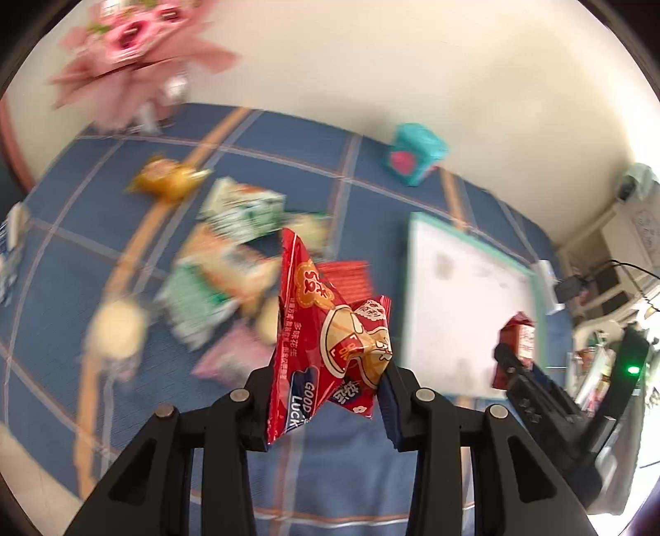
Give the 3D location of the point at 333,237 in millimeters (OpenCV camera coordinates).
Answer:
(7, -56, 308)

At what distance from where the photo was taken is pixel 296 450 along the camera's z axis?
200 millimetres

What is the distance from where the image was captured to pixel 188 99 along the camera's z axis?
14.79 inches

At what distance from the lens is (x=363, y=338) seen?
0.092 meters

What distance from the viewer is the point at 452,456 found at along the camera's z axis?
0.048 metres

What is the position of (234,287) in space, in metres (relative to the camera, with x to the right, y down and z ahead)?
(-0.088, 0.004, 0.227)

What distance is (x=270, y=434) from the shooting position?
67 millimetres

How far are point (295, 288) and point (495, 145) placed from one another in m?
0.543

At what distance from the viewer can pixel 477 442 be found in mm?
59

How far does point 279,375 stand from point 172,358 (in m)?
0.187

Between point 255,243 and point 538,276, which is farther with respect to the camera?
point 538,276

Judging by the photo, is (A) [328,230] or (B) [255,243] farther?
(A) [328,230]

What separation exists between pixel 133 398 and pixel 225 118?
45.7 centimetres

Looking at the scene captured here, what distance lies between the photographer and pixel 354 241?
31.3cm

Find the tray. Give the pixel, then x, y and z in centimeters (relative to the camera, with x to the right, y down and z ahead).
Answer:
(532, 280), at (38.6, -0.5, 36.7)

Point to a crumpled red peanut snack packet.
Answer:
(326,334)

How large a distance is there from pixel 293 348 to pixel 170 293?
0.175m

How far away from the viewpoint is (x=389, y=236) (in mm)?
332

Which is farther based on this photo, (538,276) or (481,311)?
(538,276)
